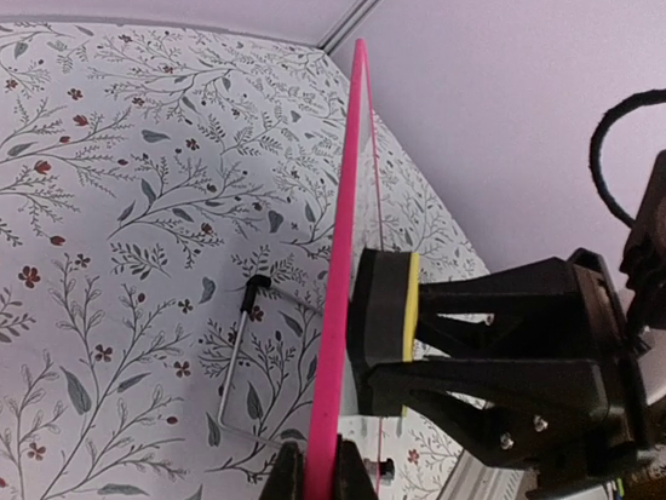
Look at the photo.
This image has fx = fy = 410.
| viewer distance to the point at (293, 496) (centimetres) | 7 |
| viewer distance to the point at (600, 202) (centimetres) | 67 |
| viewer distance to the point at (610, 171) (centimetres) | 64 |
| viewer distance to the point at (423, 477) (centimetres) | 39 |
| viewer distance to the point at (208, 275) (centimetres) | 35 |
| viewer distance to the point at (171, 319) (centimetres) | 31 |
